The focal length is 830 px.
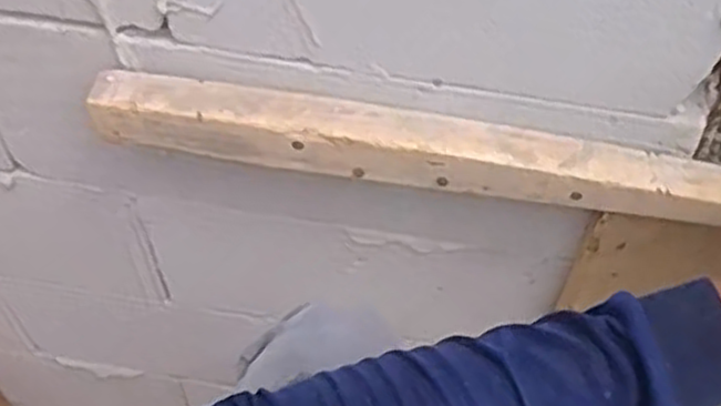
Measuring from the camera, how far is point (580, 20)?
1.871 feet

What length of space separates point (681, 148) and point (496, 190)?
0.146 metres

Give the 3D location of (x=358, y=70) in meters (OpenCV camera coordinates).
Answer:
(-0.001, -0.100, 0.640)

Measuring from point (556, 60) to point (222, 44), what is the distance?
0.252 meters

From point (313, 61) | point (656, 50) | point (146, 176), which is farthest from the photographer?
point (146, 176)

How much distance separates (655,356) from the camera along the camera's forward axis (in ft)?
1.071

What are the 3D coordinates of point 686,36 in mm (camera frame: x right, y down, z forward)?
(219, -112, 554)

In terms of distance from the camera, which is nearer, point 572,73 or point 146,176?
point 572,73

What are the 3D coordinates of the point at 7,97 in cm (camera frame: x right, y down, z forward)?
(-31.4, -9.3, 77.0)

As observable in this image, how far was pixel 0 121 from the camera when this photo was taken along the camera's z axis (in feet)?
2.622

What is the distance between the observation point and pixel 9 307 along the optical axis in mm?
1118

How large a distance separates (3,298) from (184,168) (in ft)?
1.533

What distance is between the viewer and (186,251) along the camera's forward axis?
891 mm

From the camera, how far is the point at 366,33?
2.023 feet

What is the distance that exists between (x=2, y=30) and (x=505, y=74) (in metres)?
0.404

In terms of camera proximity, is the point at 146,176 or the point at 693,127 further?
the point at 146,176

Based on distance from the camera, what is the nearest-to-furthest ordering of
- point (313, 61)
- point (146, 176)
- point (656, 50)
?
point (656, 50) → point (313, 61) → point (146, 176)

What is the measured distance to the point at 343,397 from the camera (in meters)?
0.357

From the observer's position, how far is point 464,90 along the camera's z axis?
63.8cm

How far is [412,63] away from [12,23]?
0.319 m

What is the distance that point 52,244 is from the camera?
96.3 cm

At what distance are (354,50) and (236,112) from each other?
0.108m

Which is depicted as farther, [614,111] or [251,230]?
[251,230]
